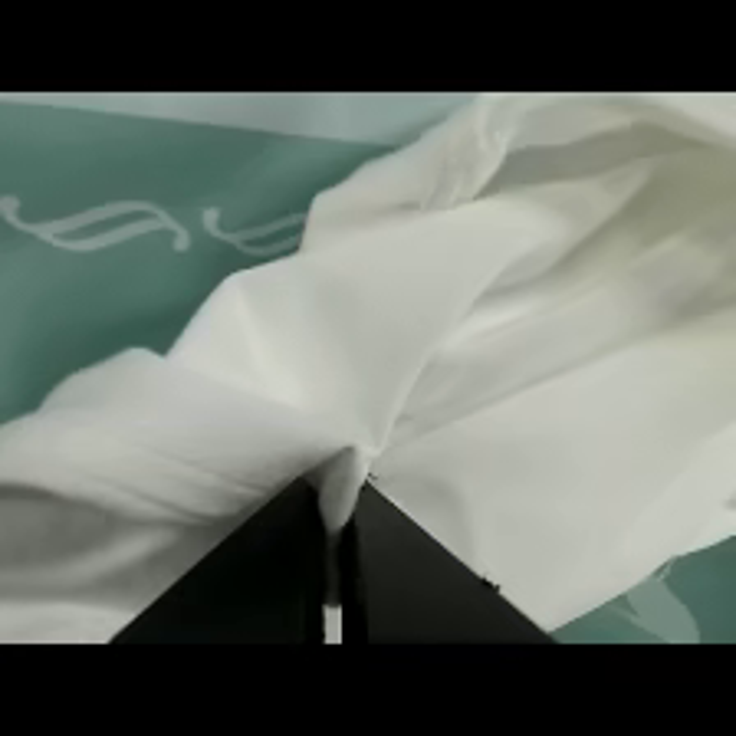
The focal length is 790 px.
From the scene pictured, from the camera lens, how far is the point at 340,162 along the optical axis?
0.156m

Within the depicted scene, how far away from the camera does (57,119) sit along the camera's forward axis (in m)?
0.129

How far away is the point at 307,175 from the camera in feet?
0.505
